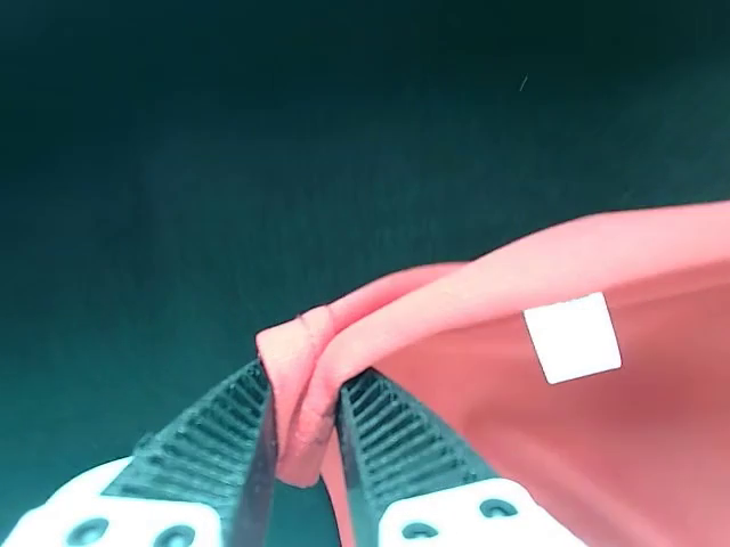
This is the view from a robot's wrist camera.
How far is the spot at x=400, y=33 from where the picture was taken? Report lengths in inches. ~9.3 inches
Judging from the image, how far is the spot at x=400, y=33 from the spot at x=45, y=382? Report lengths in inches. ~8.8 inches
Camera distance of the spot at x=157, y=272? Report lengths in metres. ~0.237 metres
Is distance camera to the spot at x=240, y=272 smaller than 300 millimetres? Yes
